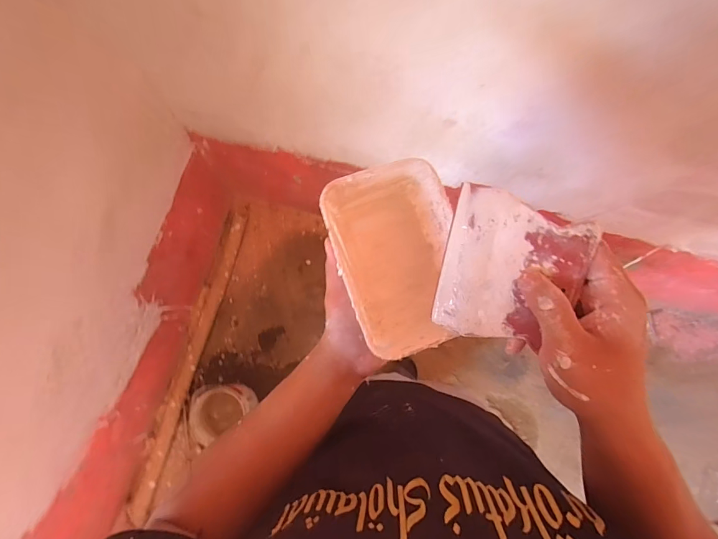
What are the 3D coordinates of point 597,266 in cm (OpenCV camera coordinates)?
(16.1, -0.2, 25.2)

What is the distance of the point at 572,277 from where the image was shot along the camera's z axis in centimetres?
26.2

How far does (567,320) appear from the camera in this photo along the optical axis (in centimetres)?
24.7

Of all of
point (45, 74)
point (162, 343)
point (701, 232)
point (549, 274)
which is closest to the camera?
point (549, 274)

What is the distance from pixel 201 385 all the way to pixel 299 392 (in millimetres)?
1163

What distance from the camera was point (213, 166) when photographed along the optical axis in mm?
1245

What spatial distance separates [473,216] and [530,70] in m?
0.439

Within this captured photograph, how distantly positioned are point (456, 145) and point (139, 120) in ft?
2.497

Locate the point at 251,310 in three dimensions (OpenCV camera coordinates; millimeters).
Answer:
(-417, 158, 1442)

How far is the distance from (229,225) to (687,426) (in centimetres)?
190.6

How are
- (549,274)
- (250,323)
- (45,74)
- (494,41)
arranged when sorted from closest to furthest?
(549,274)
(494,41)
(45,74)
(250,323)

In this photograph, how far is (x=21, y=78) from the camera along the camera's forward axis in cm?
64.9

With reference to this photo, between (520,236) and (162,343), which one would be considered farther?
(162,343)

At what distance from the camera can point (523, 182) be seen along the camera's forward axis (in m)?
0.852

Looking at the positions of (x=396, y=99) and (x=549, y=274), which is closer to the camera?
(x=549, y=274)

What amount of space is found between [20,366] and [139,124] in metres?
0.593

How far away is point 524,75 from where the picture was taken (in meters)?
0.601

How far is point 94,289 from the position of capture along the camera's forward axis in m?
0.892

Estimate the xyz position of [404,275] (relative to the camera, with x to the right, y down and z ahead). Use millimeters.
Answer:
(48, 6, 395)

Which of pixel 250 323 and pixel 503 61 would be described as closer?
pixel 503 61

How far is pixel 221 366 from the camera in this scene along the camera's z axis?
54.74 inches

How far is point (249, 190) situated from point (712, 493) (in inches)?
80.54

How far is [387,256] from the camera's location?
396 mm
